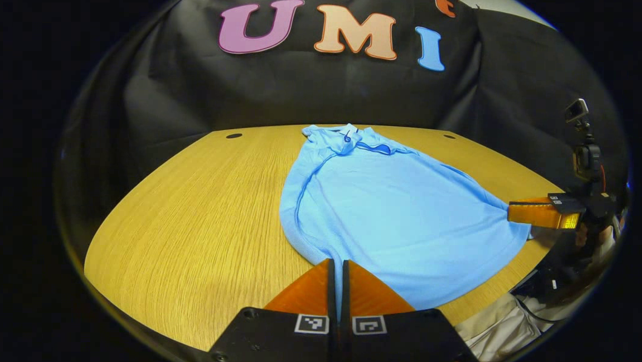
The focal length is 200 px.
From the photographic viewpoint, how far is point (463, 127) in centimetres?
78.7

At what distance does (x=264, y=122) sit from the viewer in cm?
67.8

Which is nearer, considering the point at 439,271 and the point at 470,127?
the point at 439,271

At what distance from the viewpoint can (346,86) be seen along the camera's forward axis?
0.649 metres

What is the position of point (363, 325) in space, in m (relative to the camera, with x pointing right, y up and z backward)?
(0.016, -0.070, -0.059)

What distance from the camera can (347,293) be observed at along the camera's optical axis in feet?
0.312

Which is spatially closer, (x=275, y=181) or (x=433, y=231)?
(x=433, y=231)

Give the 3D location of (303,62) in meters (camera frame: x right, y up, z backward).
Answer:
(-0.076, 0.484, -0.580)

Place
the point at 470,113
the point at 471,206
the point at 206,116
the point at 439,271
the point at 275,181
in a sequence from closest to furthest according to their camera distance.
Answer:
the point at 439,271, the point at 471,206, the point at 275,181, the point at 206,116, the point at 470,113

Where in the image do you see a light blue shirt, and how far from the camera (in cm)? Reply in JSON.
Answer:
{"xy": [390, 218], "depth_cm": 21.4}

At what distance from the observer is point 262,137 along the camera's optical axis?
0.549 meters

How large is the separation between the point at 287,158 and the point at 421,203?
0.272 metres

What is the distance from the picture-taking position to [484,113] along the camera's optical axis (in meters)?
0.680

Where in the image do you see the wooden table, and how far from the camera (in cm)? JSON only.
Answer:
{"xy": [197, 206], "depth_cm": 23.7}

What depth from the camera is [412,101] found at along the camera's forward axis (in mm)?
704

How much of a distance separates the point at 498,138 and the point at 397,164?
0.773 m

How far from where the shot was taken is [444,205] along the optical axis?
230 millimetres

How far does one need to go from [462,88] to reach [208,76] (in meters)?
1.157

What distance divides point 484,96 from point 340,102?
796 millimetres
